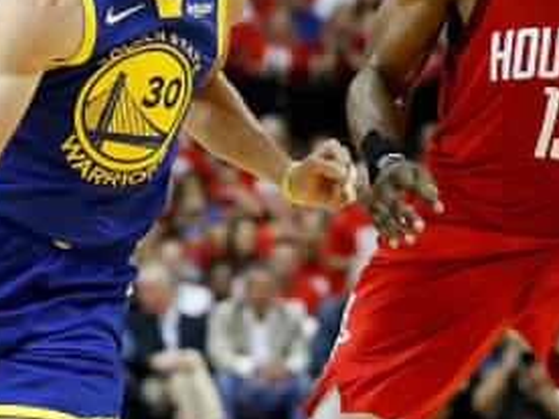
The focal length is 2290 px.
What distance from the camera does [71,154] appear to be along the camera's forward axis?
16.5 feet

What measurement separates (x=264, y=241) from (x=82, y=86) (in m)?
8.67

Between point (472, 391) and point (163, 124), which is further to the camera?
point (472, 391)

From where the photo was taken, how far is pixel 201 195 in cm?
1405

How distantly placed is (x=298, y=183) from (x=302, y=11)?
11.2 metres

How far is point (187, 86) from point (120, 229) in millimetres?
360

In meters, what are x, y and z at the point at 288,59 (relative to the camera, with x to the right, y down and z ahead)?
(0.06, -1.02, 15.57)

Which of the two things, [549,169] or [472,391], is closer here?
[549,169]

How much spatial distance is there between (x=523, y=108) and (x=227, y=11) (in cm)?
74

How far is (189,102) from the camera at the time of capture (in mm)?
5242

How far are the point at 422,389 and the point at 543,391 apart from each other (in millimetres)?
7580

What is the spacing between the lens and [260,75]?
1527 centimetres

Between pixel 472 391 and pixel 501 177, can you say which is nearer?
pixel 501 177

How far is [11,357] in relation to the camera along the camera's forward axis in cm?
500

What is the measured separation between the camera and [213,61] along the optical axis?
529cm

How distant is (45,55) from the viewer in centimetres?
481

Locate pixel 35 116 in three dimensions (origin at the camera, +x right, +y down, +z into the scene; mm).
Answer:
(-537, -205, 5023)

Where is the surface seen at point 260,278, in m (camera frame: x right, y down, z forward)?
(-0.11, 0.38, 12.73)

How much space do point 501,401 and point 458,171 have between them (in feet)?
24.4

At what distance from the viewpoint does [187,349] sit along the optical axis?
12.8 metres

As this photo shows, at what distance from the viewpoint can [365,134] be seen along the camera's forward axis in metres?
5.30
